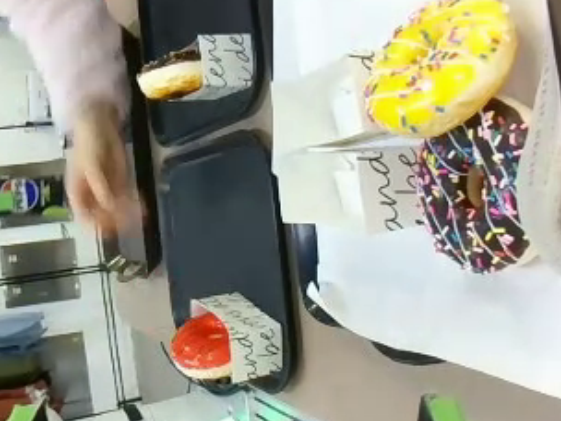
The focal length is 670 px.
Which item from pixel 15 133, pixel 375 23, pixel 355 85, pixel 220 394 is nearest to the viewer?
pixel 355 85

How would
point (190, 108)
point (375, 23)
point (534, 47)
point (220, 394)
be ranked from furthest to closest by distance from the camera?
point (220, 394), point (190, 108), point (375, 23), point (534, 47)

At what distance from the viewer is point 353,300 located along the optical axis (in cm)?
49.4

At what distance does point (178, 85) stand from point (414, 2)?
284 mm

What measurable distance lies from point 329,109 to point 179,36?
43.2cm

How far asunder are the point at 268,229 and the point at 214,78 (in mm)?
154

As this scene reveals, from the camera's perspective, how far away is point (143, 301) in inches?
42.81

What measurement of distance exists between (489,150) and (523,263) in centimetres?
6.0

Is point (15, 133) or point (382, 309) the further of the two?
point (15, 133)

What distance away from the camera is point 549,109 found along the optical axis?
0.30 m

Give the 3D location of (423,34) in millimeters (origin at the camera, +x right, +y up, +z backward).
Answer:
(76, 92, -339)

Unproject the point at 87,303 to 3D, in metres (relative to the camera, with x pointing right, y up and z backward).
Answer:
(-0.844, -0.411, -2.831)

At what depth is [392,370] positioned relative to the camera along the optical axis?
49.8 cm

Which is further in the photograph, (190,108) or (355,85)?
(190,108)

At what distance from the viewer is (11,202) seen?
77.8cm

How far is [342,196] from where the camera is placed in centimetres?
42.3

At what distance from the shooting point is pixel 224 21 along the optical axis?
0.68 m

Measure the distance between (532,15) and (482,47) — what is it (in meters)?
0.04

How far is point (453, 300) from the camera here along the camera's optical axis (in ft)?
1.34

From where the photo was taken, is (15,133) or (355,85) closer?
(355,85)

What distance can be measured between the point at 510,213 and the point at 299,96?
187 mm

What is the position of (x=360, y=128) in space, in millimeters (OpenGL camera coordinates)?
(48, 49, -393)

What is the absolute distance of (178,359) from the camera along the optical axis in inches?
25.95
